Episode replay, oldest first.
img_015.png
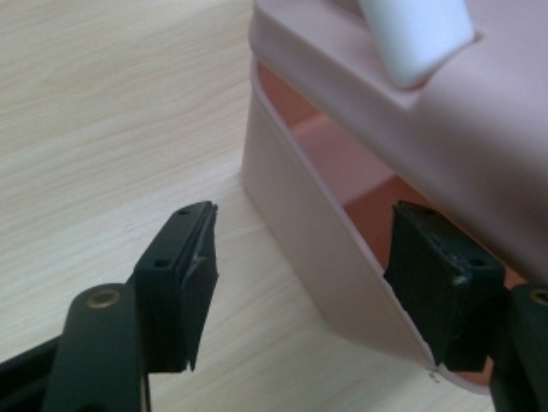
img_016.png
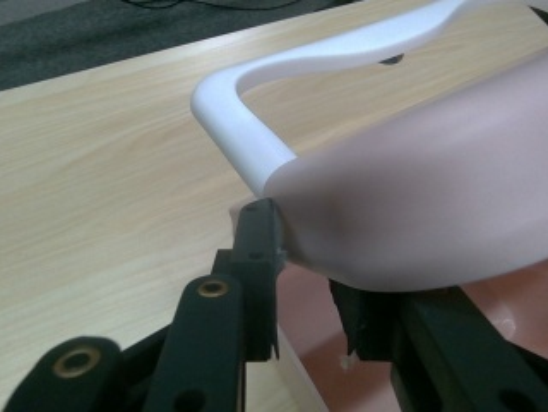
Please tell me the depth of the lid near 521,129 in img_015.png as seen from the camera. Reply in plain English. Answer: The depth is 6.6cm.
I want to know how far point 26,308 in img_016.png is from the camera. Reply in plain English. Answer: Somewhere near 29.1cm.
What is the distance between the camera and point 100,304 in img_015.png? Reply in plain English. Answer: 6.5cm or so.
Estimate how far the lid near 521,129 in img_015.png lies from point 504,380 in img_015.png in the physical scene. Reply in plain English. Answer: Approximately 4.5cm.
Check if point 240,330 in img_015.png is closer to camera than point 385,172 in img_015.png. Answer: yes
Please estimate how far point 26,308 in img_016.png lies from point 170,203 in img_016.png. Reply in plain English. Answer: Somewhere around 14.2cm.
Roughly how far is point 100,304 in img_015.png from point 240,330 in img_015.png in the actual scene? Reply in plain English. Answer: Roughly 18.4cm in a straight line.
